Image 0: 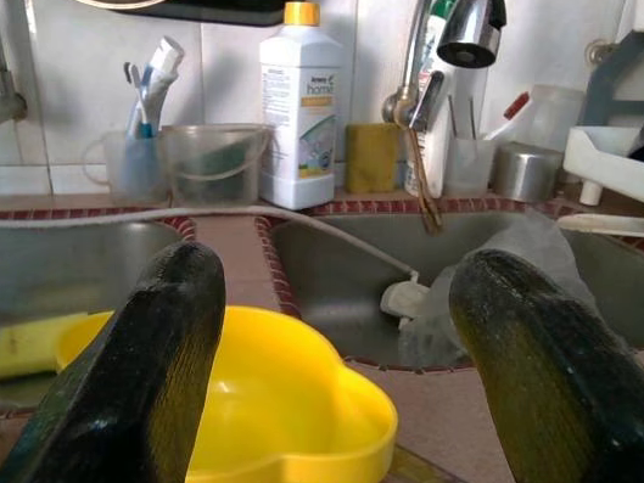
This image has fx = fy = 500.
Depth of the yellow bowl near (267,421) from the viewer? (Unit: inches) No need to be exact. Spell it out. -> Nine inches.
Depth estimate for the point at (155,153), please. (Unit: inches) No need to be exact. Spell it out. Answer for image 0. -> Twenty-two inches.
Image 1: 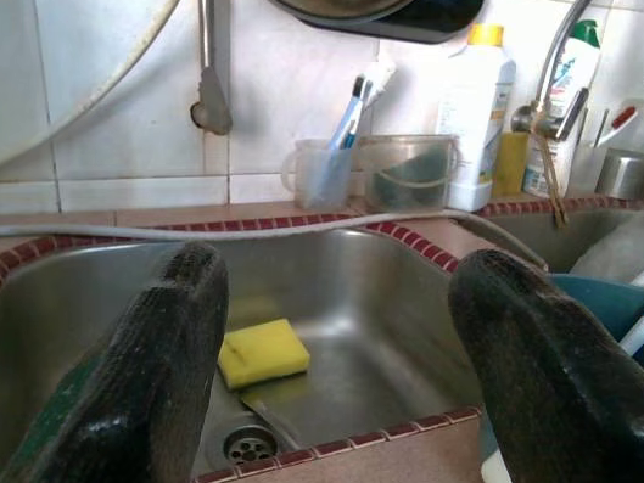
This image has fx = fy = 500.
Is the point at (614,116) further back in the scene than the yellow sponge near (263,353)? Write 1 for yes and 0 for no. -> 1
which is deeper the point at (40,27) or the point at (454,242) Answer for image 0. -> The point at (454,242).
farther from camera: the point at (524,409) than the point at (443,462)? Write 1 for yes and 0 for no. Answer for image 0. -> 0
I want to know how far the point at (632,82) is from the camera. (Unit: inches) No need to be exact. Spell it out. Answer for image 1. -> Thirty-two inches.
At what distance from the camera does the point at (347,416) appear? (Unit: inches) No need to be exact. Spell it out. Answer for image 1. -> Twenty inches.
